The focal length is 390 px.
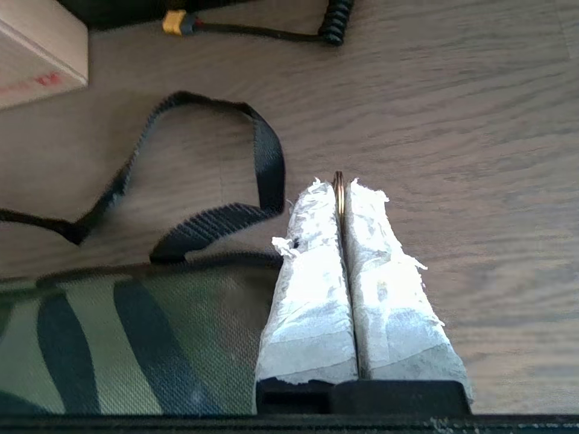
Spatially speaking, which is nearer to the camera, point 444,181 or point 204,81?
point 444,181

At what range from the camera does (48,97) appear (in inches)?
18.35

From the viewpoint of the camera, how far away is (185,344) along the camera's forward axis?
16.0 cm

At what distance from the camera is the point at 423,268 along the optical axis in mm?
320

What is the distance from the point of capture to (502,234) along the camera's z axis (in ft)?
1.016

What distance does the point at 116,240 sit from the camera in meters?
0.402

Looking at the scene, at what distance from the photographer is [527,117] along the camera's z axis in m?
0.325

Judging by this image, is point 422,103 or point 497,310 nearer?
point 497,310

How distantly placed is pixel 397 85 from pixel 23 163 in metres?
0.420

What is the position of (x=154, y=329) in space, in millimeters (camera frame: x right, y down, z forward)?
(-56, 47, 164)

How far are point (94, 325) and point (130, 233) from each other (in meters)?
0.241

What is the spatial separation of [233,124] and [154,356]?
279 mm

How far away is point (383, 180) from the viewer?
34.6 centimetres

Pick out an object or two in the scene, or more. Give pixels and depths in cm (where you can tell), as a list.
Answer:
- bag (67,337): 17.4 cm
- thin brass-coloured metal ring (338,184)

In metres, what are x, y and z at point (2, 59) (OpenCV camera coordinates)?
(-0.262, -0.143, 0.366)

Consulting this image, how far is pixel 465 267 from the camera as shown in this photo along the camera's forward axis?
1.023 ft

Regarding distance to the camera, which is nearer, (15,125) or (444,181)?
(444,181)

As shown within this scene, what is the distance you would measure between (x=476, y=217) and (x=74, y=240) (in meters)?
0.355
